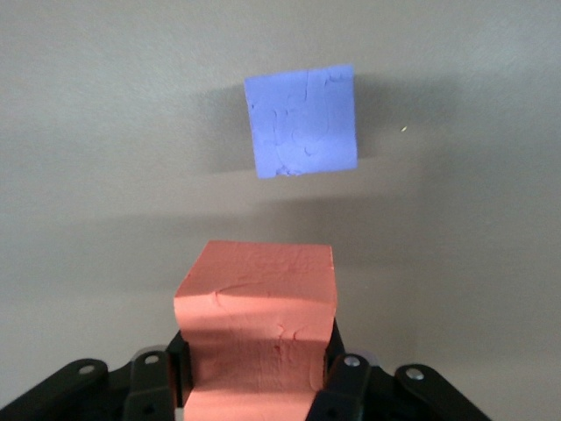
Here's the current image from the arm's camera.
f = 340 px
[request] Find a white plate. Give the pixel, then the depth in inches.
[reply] White plate not visible
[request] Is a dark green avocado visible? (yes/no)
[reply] No
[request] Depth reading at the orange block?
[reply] 5.2 inches
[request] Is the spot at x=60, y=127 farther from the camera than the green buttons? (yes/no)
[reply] Green buttons not visible
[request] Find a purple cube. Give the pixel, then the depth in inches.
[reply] x=302, y=120, 7.7 inches
